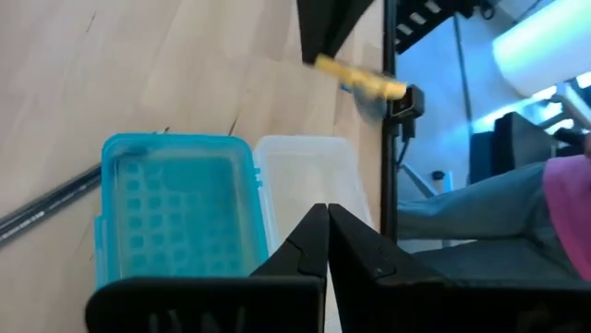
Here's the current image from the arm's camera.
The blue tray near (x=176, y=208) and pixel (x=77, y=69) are 162mm apart.
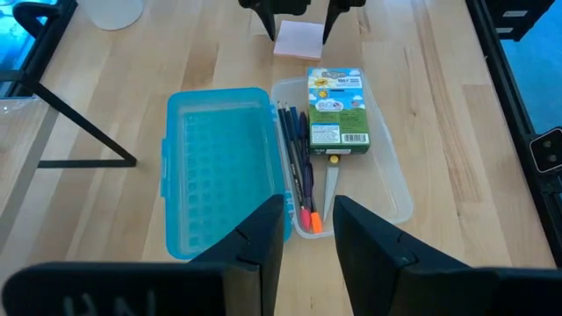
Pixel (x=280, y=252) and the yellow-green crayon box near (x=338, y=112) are 288mm apart.
